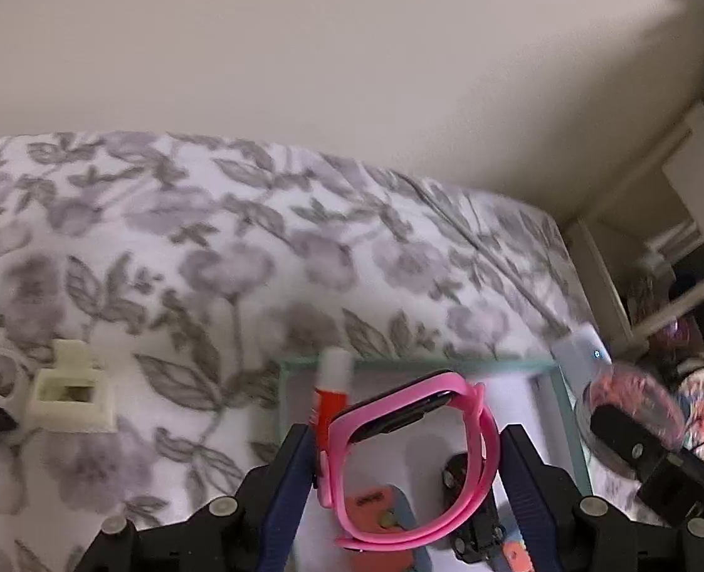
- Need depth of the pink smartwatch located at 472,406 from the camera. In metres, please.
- 0.108 m.
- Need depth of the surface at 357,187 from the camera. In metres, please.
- 0.361 m.
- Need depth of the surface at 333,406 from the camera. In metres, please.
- 0.198 m.
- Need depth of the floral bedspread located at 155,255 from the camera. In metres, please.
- 0.252 m.
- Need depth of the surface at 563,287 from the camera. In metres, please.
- 0.396 m.
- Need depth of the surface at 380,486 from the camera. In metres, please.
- 0.213 m.
